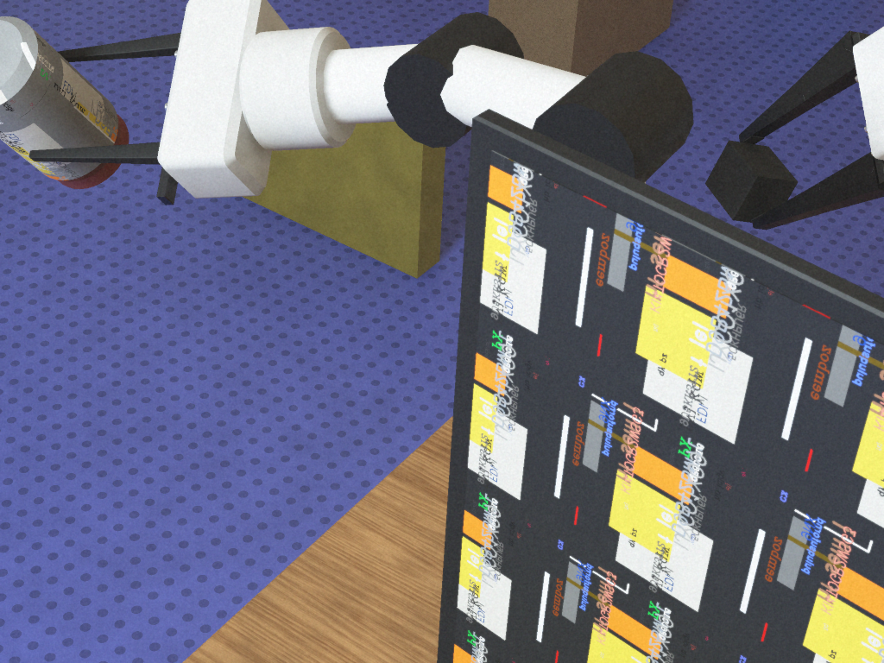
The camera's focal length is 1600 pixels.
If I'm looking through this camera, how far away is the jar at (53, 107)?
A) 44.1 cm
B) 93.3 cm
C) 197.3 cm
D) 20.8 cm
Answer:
B
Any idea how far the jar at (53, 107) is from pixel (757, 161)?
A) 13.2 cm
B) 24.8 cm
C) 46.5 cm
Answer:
C
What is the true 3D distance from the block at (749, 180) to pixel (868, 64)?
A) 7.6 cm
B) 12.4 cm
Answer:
B
